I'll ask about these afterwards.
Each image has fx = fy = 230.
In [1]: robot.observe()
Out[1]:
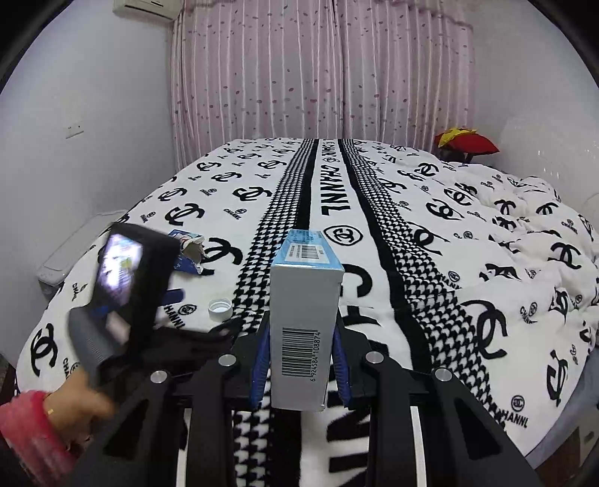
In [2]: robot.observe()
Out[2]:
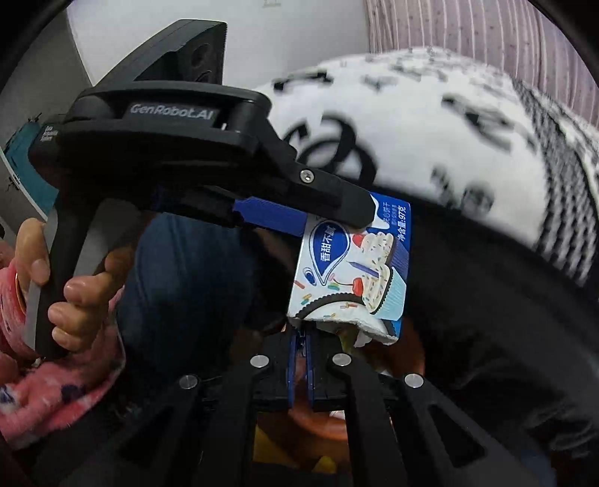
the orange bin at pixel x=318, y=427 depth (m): 0.273
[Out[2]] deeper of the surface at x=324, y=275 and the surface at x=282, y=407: surface at x=324, y=275
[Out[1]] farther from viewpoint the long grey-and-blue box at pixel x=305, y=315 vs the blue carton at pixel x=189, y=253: blue carton
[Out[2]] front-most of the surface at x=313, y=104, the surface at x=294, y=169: surface at x=294, y=169
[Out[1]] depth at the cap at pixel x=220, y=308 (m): 0.279
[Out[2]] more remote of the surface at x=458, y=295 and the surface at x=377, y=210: surface at x=458, y=295
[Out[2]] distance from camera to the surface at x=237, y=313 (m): 0.340
